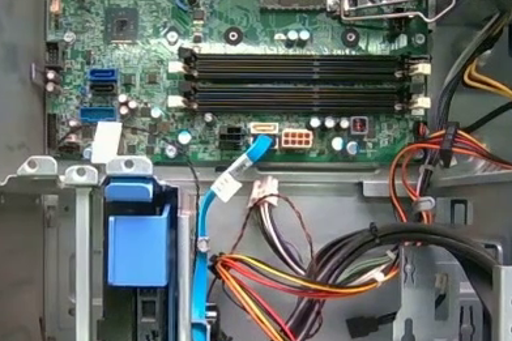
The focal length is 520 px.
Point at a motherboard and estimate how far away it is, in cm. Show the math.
Location: (201, 33)
Opposite edges: (47, 28), (427, 28)
Size in pixels = 427 - 47 = 380 px
Physical size: about 24.2 cm
Distance from the camera = focal length * physical size / size in pixels = 520 * 24.2 / 380 = 33.1 cm
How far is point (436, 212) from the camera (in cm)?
30.8
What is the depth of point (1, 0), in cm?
26.7
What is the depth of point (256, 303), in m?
0.277
